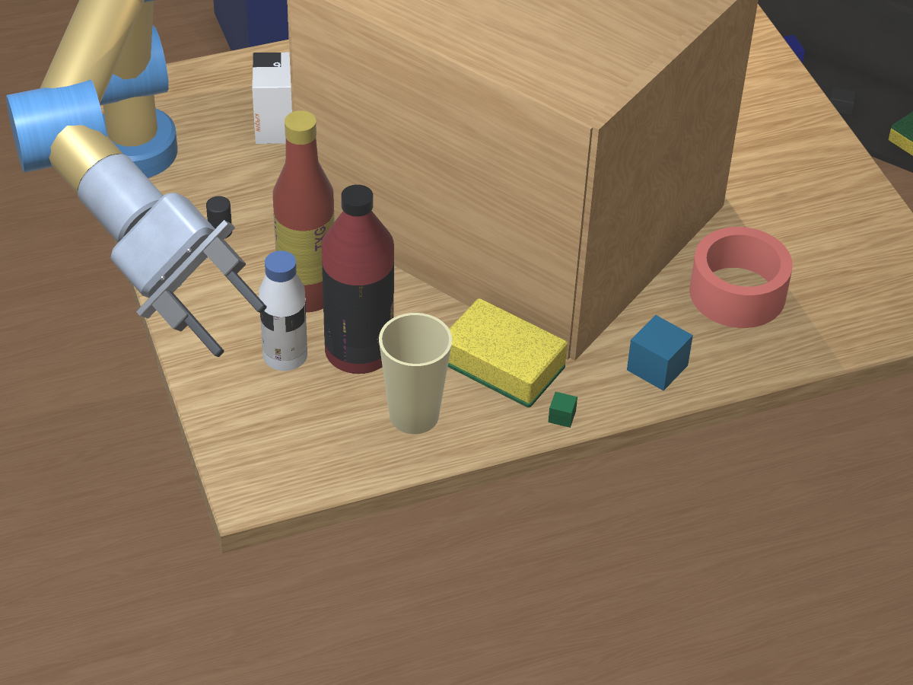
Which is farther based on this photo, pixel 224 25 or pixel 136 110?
pixel 224 25

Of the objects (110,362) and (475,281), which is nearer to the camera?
(475,281)

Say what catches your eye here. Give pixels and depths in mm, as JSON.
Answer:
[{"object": "cylinder", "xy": [218, 211], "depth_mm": 2089}]

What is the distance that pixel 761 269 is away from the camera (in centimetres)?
209.7

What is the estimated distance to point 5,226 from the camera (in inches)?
130.78

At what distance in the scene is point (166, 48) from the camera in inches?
143.82

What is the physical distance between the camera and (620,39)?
6.169ft

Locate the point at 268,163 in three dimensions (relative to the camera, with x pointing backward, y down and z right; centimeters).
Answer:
(-220.4, -19.7, -20.7)

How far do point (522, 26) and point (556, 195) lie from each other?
0.541 ft

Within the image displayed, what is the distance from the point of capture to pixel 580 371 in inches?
78.87

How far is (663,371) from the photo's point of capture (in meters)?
1.970

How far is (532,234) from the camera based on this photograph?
192.9 cm

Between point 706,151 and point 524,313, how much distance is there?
0.835 feet

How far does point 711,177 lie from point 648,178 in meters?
0.173

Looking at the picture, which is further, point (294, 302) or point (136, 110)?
point (136, 110)

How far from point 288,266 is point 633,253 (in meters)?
0.353

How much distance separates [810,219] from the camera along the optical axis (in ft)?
7.103

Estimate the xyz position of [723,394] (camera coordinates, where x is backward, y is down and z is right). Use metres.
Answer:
(-1.987, 0.052, 0.265)
